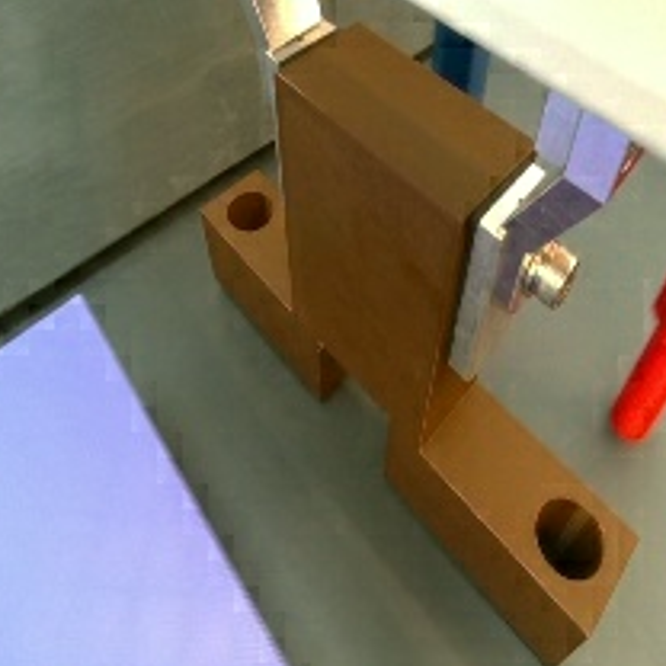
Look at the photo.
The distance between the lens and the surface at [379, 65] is 14.8 centimetres.
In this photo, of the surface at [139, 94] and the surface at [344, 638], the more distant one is the surface at [139, 94].
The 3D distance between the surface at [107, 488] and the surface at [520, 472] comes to 13.0 centimetres.
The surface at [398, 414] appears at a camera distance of 17.2 centimetres.
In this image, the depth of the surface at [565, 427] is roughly 19.4 centimetres.
